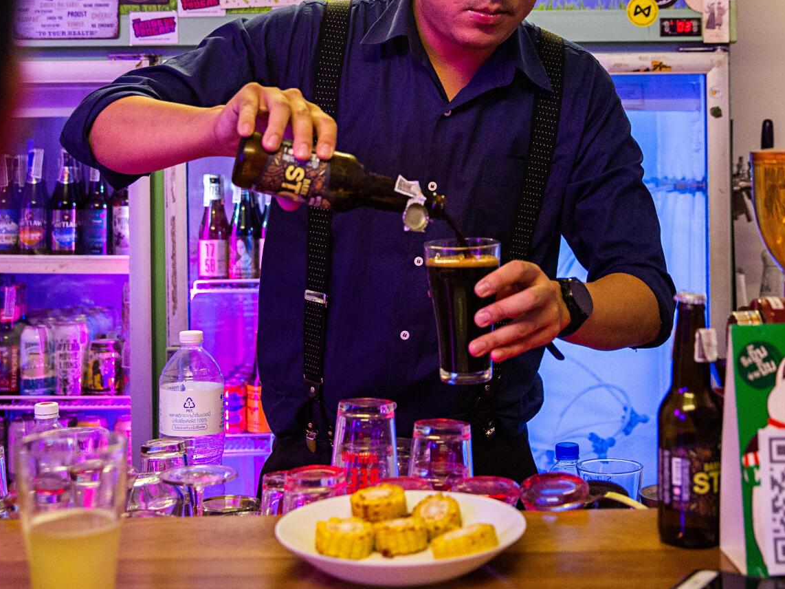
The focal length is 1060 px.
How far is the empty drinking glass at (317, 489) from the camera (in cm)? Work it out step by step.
Edge pixels: (283, 495), (345, 474)
True size: about 9.5 cm
Size in pixels = sqrt((345 - 283)^2 + (495 - 474)^2) = 65 px
Distance = focal length * true size / size in pixels = 1060 * 9.5 / 65 = 154.9 cm
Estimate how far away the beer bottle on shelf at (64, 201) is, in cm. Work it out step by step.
Edge pixels: (64, 151), (64, 254)
True size: about 34.6 cm
Size in pixels = 254 - 151 = 103 px
Distance = focal length * true size / size in pixels = 1060 * 34.6 / 103 = 356.1 cm
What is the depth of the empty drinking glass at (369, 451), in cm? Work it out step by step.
Edge pixels: (352, 398), (352, 493)
True size: about 14.3 cm
Size in pixels = 493 - 398 = 95 px
Distance = focal length * true size / size in pixels = 1060 * 14.3 / 95 = 159.6 cm
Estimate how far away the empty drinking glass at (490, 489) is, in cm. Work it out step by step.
Edge pixels: (458, 481), (520, 497)
True size: about 9.3 cm
Size in pixels = sqrt((520 - 458)^2 + (497 - 481)^2) = 64 px
Distance = focal length * true size / size in pixels = 1060 * 9.3 / 64 = 154.0 cm
